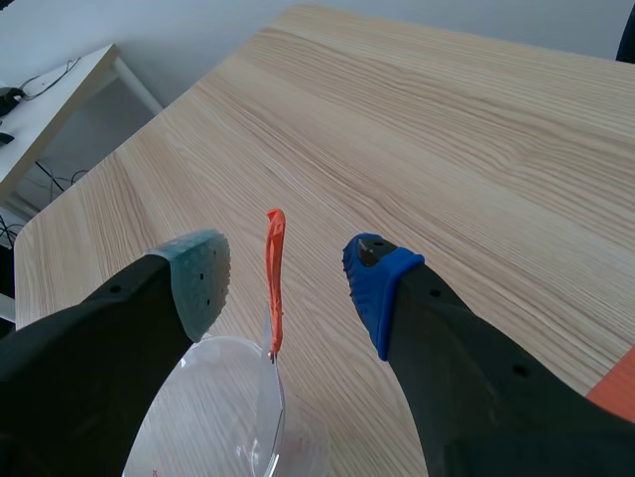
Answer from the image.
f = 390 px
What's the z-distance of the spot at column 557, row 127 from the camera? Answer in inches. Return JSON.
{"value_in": 12.2}
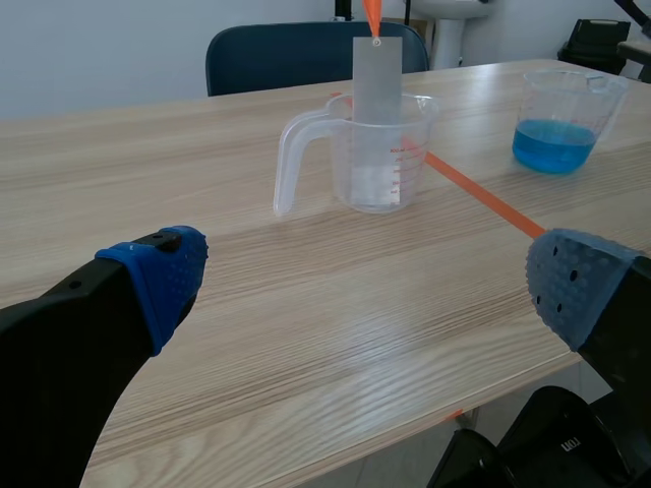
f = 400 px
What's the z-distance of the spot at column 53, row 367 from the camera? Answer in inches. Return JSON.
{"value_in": 2.6}
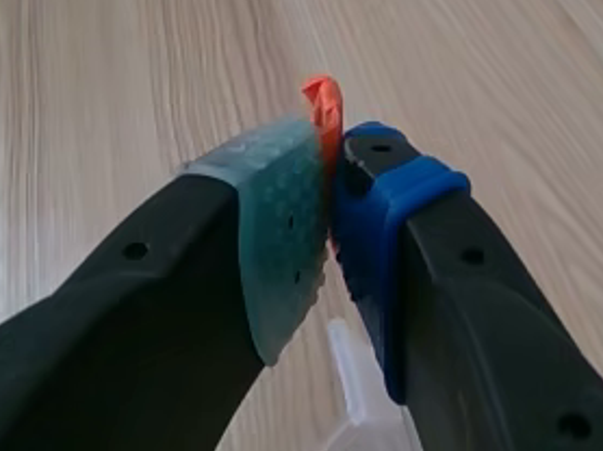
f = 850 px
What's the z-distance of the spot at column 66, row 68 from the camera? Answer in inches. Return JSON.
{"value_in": 20.2}
